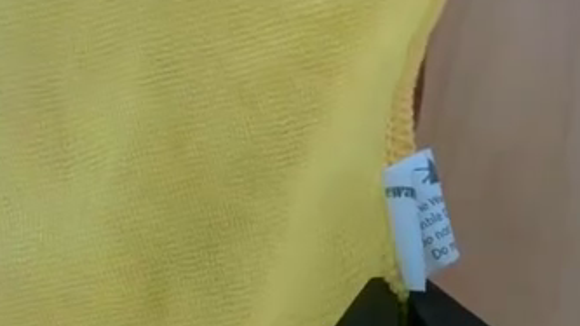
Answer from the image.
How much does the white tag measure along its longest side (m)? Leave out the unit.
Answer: 0.022
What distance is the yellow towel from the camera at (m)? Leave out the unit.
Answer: 0.158
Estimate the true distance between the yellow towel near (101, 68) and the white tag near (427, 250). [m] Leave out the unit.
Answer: 0.110
